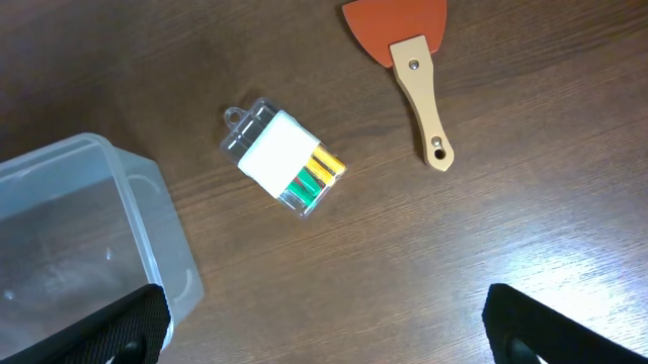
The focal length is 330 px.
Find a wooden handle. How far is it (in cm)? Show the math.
Location: (411, 51)
Edge pixels: (405, 40), (442, 171)
Size in pixels = √((442 - 405)² + (171 - 40)²) = 136 px
Actual size ≈ 13.0 cm
Depth = focal length × actual size / size in pixels = 330 × 13.0 / 136 = 31.5 cm
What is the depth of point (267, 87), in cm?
34.6
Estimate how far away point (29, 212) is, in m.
0.377
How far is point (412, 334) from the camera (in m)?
0.330
